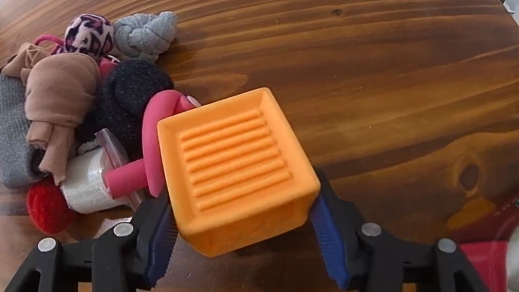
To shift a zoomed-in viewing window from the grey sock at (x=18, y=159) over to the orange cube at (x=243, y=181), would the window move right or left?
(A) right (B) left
A
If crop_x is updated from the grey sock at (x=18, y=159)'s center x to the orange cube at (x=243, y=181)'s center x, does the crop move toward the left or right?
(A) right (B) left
A
